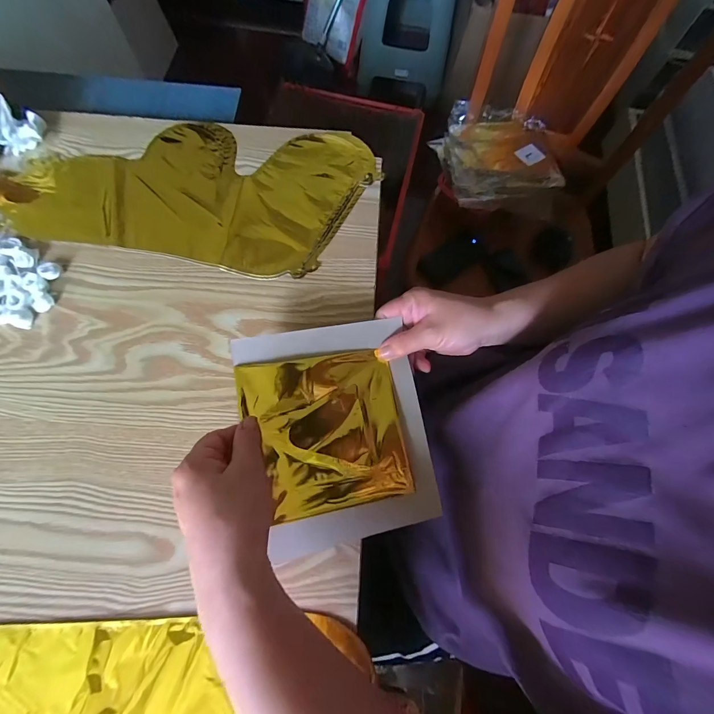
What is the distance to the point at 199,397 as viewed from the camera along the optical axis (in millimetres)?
339

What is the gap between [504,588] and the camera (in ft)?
0.747

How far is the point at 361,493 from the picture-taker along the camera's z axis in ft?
0.977

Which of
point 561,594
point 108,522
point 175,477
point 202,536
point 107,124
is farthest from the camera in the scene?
point 107,124

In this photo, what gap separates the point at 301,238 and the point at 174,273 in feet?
0.484

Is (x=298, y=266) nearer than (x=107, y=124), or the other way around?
(x=298, y=266)

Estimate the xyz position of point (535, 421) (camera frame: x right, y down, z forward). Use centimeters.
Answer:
(12.4, 4.5, 23.9)

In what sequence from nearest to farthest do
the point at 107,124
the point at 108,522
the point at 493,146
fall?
1. the point at 108,522
2. the point at 107,124
3. the point at 493,146

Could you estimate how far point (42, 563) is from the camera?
292 mm

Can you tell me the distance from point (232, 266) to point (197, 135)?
208 millimetres

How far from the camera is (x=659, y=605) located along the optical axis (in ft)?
0.500

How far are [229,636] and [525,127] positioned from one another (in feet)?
3.483

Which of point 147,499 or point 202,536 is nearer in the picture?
point 202,536

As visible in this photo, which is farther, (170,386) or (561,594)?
(170,386)

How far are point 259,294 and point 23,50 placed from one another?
1.582 metres

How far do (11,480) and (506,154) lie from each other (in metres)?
0.998

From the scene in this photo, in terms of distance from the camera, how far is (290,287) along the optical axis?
381 mm

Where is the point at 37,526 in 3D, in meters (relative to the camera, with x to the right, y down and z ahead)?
(-0.281, 0.149, 0.302)

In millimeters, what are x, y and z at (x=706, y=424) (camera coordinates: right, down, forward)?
(175, 34, 171)

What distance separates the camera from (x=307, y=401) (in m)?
0.310

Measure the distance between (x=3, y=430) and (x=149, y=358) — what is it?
14.3 centimetres

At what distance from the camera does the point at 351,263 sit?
0.391 meters

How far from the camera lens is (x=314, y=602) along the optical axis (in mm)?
285
